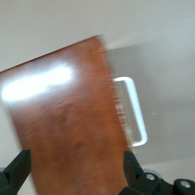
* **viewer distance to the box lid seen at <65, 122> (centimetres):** 33.6
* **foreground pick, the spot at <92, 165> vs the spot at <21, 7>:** spot at <92, 165>
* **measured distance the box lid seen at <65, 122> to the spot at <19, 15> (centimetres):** 44.9
